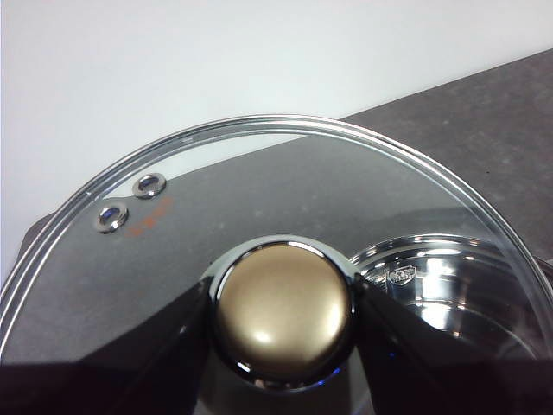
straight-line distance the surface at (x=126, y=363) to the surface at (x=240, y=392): 1.8 inches
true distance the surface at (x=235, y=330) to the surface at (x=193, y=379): 0.8 inches
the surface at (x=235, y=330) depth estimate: 4.2 inches
